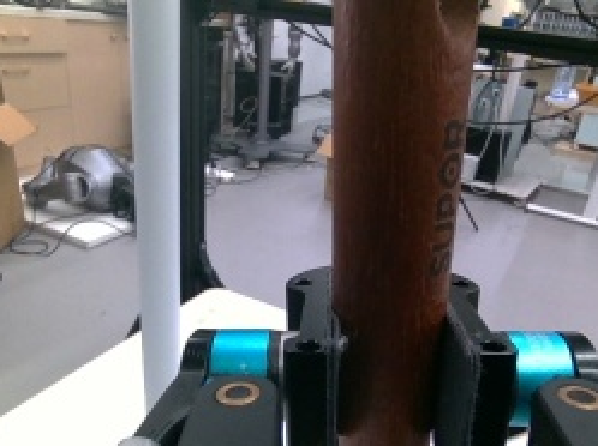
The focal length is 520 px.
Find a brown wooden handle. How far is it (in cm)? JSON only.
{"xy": [402, 39], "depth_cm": 7.1}
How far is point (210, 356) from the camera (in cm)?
8.4
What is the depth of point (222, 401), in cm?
6.9
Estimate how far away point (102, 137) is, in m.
2.969
